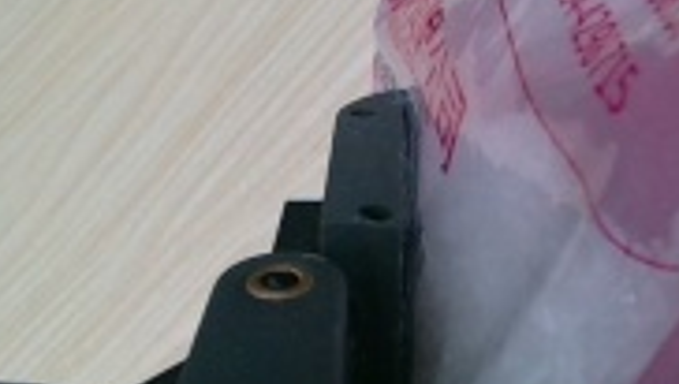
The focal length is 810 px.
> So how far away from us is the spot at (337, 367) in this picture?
6.6 cm
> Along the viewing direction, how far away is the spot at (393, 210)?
8.7 cm
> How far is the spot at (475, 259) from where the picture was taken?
7.9 cm
